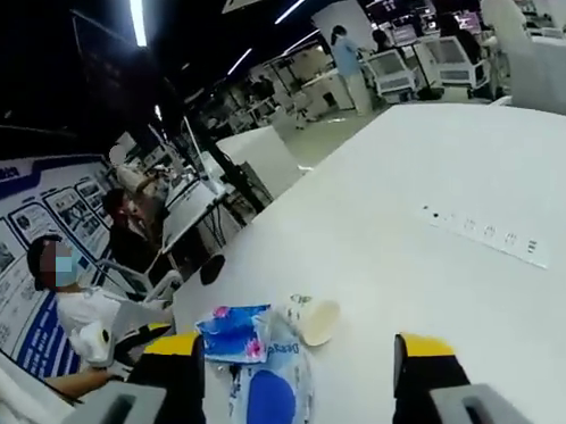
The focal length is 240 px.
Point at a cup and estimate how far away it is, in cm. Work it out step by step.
Position in the image: (315, 318)
Opposite edges: (294, 330), (330, 298)
Apparent size = √((330 − 294)² + (330 − 298)²) = 48 px
Physical size ≈ 6.7 cm
Depth = focal length × physical size ÷ apparent size = 240 × 6.7 ÷ 48 = 33.5 cm
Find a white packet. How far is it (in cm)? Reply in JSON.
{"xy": [269, 407], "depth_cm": 26.8}
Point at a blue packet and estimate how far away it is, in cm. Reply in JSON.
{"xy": [233, 333], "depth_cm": 34.1}
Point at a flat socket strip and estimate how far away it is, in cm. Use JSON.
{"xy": [485, 233], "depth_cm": 30.1}
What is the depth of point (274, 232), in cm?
65.1
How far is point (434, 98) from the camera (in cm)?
242.6
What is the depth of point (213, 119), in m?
4.750
